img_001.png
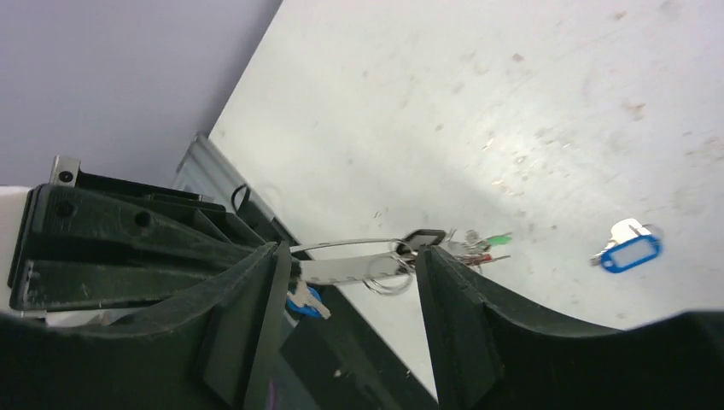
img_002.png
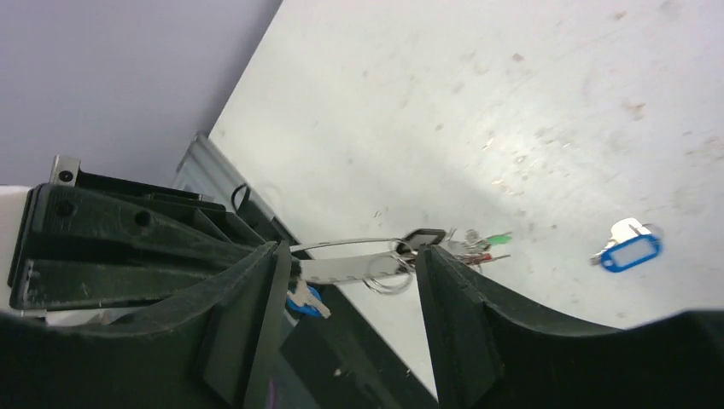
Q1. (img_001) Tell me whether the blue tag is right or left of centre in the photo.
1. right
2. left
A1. 1

